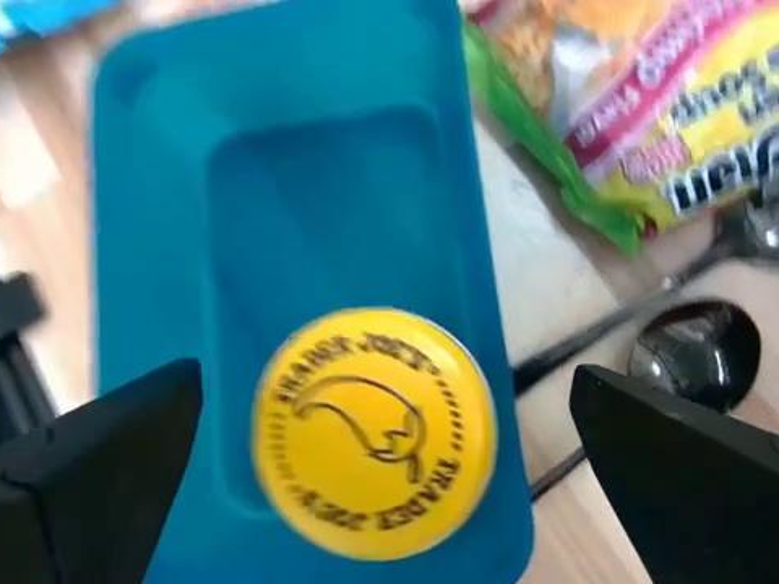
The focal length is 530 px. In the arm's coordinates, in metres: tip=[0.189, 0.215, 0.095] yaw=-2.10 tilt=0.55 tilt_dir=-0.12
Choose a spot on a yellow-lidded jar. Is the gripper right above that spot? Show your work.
Yellow-lidded jar: at (374, 442)
Spot straight below the gripper: (392, 383)
Gap right in the image ≈ -0.002 m
Gap up in the image ≈ -0.010 m
Image right, in the arm's axes = (cos(yaw), sin(yaw)) = (cos(-2.10), sin(-2.10)) = (-0.505, -0.863)
Image up, in the arm's axes = (-sin(yaw), cos(yaw)) = (0.863, -0.505)
Move = gap right * image right + gap up * image up = -0.002 * (-0.505, -0.863) + (-0.010) * (0.863, -0.505) = (-0.008, 0.007) m
New position = tip + move = (0.189, 0.215) + (-0.008, 0.007) = (0.181, 0.222) m
Distance to move = sqrt((-0.008)^2 + 0.007^2) = 0.011 m
Lined up (within 0.02 m)? 0.011 < 0.02, so yes
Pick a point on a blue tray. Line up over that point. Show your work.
Blue tray: at (294, 195)
Spot straight below the gripper: (392, 383)
Gap right in the image ≈ -0.058 m
Gap up in the image ≈ 0.079 m
Image right, in the arm's axes = (cos(yaw), sin(yaw)) = (cos(-2.10), sin(-2.10)) = (-0.505, -0.863)
Image up, in the arm's axes = (-sin(yaw), cos(yaw)) = (0.863, -0.505)
Move = gap right * image right + gap up * image up = -0.058 * (-0.505, -0.863) + 0.079 * (0.863, -0.505) = (0.097, 0.010) m
New position = tip + move = (0.189, 0.215) + (0.097, 0.010) = (0.286, 0.225) m
Distance to move = sqrt(0.097^2 + 0.010^2) = 0.098 m
Lined up before moving (within 0.02 m)? 0.098 >= 0.02, so no
